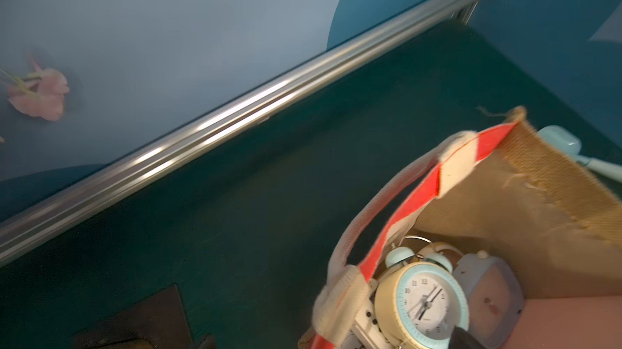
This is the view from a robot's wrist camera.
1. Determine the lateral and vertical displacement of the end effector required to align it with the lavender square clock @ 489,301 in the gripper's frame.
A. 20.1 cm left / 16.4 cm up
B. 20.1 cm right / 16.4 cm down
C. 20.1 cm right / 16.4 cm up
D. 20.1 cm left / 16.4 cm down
B. 20.1 cm right / 16.4 cm down
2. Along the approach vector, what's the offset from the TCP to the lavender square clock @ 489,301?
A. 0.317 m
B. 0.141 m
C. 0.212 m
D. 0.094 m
B. 0.141 m
